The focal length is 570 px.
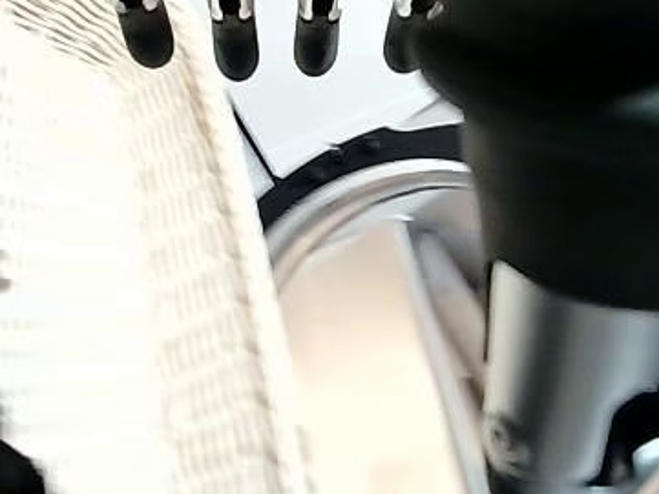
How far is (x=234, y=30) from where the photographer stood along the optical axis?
0.158m

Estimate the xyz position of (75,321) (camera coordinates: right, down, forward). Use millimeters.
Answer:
(-119, 36, 256)

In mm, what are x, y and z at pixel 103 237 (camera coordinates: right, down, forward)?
(-118, -5, 285)

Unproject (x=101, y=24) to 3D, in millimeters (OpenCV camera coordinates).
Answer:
(-127, -124, 300)

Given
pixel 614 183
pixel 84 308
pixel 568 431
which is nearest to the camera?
pixel 614 183

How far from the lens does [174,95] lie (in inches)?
13.39

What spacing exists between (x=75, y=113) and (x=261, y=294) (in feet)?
0.465

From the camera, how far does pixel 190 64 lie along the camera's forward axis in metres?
0.342

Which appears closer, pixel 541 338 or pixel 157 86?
pixel 541 338

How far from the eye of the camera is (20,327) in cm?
22.8

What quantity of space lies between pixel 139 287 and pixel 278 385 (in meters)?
0.091

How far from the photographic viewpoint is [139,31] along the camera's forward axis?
15.3 cm

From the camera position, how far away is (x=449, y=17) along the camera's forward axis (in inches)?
2.52

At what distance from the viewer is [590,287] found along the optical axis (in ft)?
0.233

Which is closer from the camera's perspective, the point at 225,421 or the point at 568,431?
the point at 568,431

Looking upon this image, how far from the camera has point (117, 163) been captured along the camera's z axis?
0.312 m

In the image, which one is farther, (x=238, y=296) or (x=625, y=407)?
(x=238, y=296)

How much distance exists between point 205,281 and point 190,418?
7.1 centimetres

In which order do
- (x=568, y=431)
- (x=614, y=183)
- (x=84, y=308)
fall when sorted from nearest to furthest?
(x=614, y=183) < (x=568, y=431) < (x=84, y=308)

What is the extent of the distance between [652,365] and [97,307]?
0.810 feet

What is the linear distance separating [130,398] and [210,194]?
4.69 inches

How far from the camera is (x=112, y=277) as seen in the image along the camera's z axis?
0.933ft

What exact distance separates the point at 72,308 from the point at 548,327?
233 millimetres
